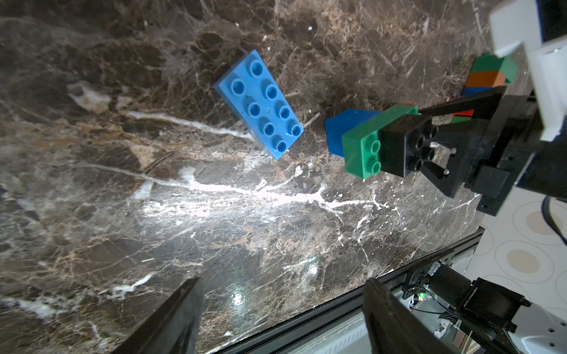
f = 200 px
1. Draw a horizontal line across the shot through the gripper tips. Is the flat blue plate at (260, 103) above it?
yes
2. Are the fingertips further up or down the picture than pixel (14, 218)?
down
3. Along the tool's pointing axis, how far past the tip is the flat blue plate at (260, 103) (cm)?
7.8
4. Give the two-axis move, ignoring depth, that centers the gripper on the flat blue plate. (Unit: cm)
left 1.4, then up 6.9
